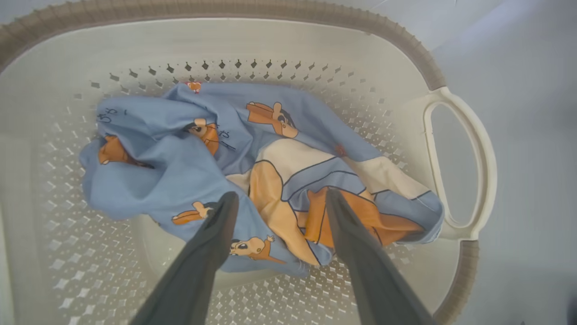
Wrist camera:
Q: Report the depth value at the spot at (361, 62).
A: Close to 0.177m.
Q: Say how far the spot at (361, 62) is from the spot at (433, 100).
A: ~0.060m
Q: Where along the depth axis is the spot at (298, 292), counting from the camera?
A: Somewhere near 0.192m.
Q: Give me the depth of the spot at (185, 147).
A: Roughly 0.143m.
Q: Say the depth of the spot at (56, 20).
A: Looks like 0.102m.
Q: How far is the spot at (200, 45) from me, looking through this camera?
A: I'd say 0.142m.
